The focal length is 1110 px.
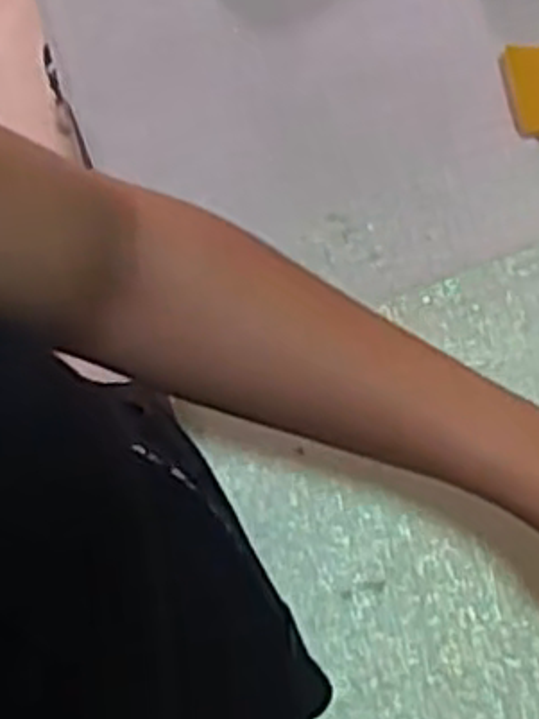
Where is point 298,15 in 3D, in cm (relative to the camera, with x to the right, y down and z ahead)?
(1.7, -20.5, 65.0)

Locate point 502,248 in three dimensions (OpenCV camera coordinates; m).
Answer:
(0.132, -0.063, 0.624)

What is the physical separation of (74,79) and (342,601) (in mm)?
339

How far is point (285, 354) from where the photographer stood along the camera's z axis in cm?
41.0

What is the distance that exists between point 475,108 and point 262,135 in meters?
0.126

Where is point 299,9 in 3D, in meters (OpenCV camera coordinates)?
(0.018, -0.209, 0.651)

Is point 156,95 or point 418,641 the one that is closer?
point 418,641

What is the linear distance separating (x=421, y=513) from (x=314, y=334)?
220mm

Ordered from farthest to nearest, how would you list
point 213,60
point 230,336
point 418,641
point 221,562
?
point 213,60 > point 418,641 > point 221,562 > point 230,336

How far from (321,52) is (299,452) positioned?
0.234 m

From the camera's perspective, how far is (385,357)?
16.14 inches

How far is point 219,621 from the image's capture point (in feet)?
1.626

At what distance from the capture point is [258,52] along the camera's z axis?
2.137ft

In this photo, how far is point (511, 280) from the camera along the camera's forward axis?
620 millimetres

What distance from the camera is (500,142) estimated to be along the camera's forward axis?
62.9cm

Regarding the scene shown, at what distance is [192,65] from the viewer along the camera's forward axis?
658mm

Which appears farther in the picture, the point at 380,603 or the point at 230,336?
the point at 380,603

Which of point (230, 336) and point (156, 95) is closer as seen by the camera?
point (230, 336)

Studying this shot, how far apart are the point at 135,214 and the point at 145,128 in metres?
0.265

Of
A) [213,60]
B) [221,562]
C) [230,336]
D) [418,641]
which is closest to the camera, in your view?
[230,336]

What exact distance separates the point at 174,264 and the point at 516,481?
0.487 feet

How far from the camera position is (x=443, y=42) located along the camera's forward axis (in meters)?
0.637

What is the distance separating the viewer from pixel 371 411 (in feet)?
1.364
